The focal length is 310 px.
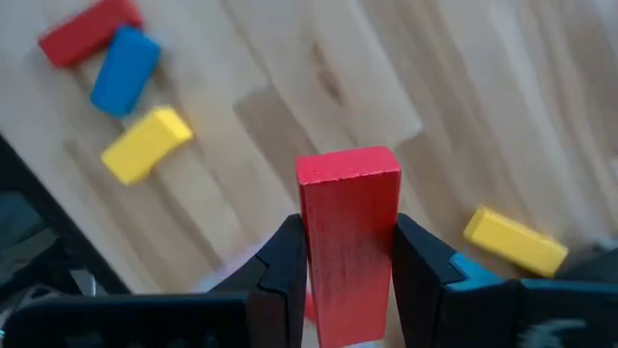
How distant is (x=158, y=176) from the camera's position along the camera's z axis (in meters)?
0.28

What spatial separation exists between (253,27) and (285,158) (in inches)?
4.29

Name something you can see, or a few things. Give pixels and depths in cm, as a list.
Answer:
- red bar (348, 222): 9.3 cm

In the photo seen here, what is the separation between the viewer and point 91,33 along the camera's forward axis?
0.776 ft

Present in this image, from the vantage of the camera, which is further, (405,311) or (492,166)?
(492,166)

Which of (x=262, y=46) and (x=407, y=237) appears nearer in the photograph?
(x=407, y=237)

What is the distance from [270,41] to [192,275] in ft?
0.74

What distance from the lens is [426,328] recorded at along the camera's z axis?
7.3 cm

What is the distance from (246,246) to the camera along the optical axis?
0.970 ft

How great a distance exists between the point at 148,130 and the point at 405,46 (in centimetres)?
21.4

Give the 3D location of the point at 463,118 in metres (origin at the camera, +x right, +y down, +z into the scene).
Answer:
(0.129, -0.050, 0.272)

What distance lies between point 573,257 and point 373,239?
32.1 cm

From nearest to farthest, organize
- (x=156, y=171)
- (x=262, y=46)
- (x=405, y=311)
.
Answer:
(x=405, y=311)
(x=262, y=46)
(x=156, y=171)

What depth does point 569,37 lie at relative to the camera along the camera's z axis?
258mm

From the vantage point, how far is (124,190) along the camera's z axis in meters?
0.28

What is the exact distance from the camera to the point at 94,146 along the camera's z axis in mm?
270

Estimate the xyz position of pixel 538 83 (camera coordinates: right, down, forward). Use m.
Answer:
(0.192, -0.079, 0.267)

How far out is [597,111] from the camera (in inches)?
10.81
